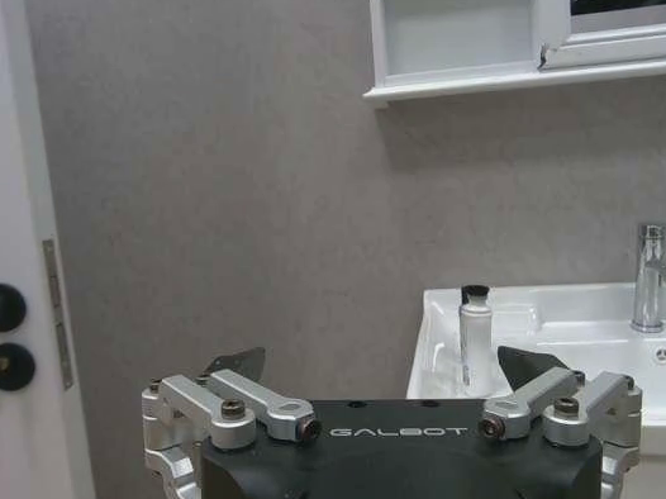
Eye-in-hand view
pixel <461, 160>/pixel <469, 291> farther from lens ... Pixel <461, 160>
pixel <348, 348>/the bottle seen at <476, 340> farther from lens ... Pixel <348, 348>
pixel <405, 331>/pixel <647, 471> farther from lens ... Pixel <405, 331>
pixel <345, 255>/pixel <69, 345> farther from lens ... Pixel <345, 255>
